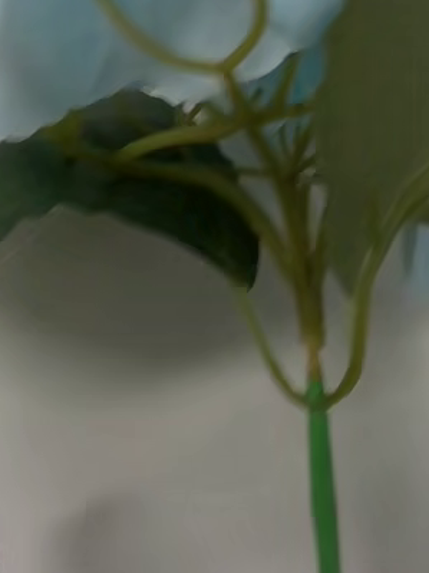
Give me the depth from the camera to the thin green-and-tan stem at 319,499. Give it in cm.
~13.9 cm

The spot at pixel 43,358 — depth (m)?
~0.144 m

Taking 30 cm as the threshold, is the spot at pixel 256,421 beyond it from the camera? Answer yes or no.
No

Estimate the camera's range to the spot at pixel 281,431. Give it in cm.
~14.2 cm

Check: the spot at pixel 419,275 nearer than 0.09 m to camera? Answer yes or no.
No

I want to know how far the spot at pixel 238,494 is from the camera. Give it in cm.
~14.1 cm

